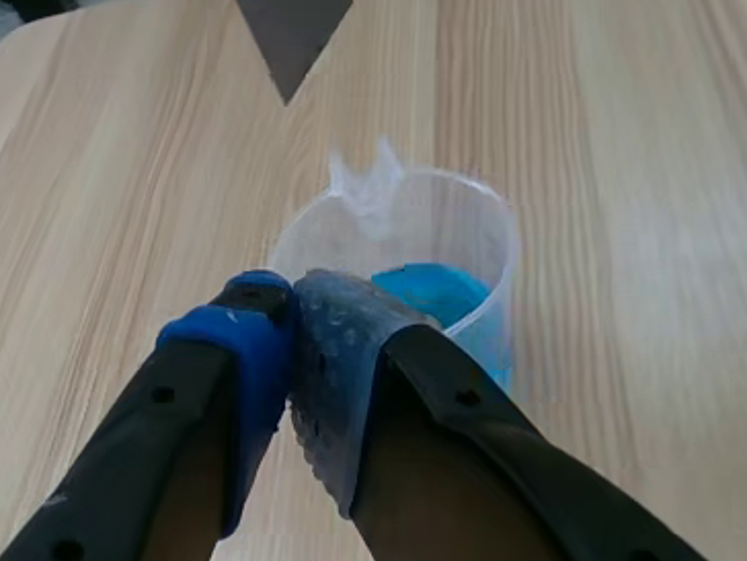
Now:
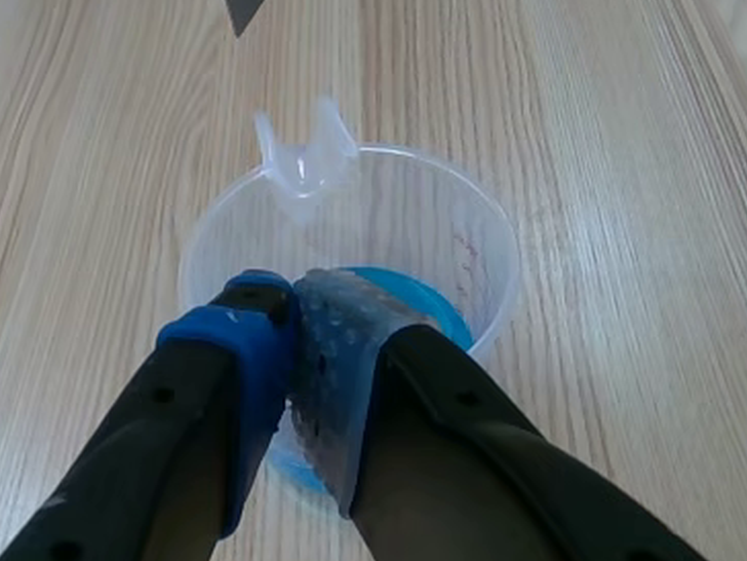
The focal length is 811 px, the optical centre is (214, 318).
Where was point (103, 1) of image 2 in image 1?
[221, 67]
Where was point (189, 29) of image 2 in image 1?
hidden
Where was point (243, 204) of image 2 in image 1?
[317, 217]
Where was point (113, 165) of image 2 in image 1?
[230, 199]
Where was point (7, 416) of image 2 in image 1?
hidden
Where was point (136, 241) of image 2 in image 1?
[248, 258]
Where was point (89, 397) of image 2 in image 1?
hidden
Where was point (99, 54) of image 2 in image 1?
[218, 111]
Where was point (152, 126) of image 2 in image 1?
[261, 166]
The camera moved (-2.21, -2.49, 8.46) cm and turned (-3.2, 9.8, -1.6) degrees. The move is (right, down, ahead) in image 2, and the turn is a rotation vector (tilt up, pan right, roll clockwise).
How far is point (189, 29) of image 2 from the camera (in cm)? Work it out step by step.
In image 1: hidden, so can't triangulate
Depth by eye ~ 45.7 cm
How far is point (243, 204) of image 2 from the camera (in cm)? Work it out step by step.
In image 1: (317, 217)
Lens distortion: small
Without the rotation = (317, 217) rotated by (3.2, -9.8, 1.6) degrees = (181, 172)
Disparity in x = 181 - 243 = -62 px
Pixels from centre = 181 - 214 = -33 px
Depth = (focal length * move right - pixels from centre * move ahead) / disparity = (811 * (-2.21) - (-33) * 8.46) / (-62) = (-1792.31 - (-279.18)) / (-62) = -1513.13 / (-62) = 24.4 cm
